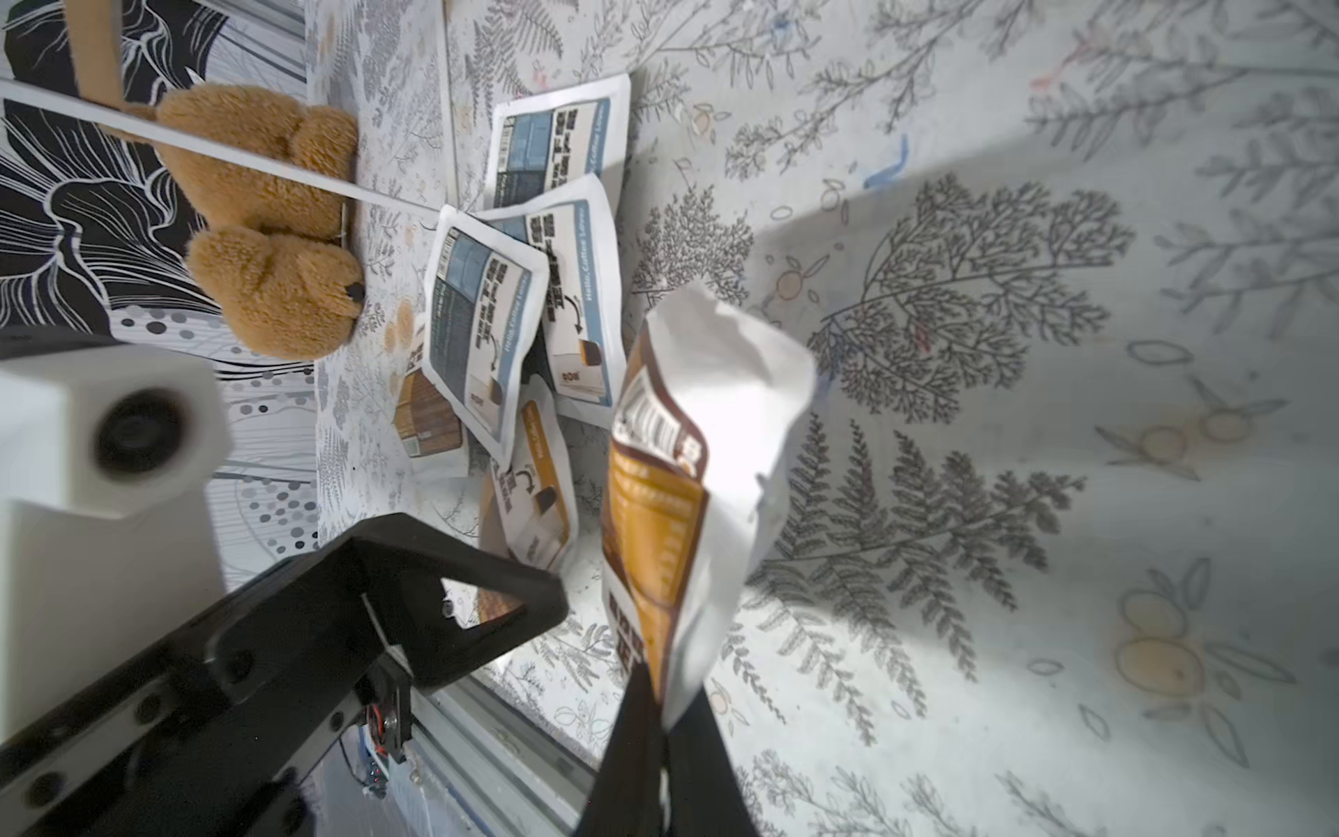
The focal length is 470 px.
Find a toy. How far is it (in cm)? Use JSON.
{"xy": [281, 283], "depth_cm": 42.8}
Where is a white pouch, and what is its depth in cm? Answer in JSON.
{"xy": [565, 222], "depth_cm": 19.0}
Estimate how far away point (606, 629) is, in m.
0.22
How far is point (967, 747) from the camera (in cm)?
12.2
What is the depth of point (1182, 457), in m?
0.10
